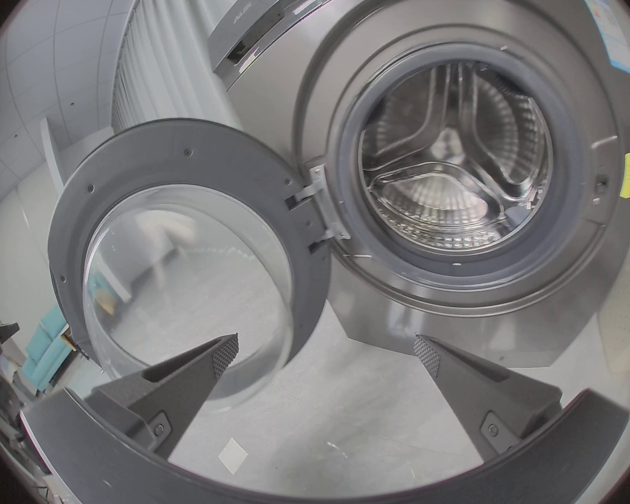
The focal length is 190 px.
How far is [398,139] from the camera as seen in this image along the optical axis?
41.2 cm

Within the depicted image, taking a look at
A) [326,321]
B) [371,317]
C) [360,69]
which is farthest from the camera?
[326,321]

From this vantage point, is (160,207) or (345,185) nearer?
(160,207)

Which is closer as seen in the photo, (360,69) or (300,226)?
(360,69)

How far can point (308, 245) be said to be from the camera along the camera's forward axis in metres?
0.28

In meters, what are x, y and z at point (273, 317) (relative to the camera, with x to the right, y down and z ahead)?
(-0.069, 0.109, 0.305)

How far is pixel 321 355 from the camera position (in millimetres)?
593

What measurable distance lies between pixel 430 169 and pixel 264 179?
1.407ft

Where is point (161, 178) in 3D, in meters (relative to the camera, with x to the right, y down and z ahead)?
(-0.178, -0.082, 0.174)

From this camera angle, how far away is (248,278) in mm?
257

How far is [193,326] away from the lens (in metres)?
0.25

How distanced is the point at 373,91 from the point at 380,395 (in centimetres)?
62.2

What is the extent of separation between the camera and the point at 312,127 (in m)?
0.23

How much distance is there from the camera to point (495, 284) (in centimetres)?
21.1

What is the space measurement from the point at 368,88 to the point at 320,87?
0.213 ft

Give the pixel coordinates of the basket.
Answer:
(629, 296)

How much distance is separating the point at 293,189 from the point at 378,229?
0.537ft

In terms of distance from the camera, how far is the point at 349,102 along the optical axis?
18.3 centimetres
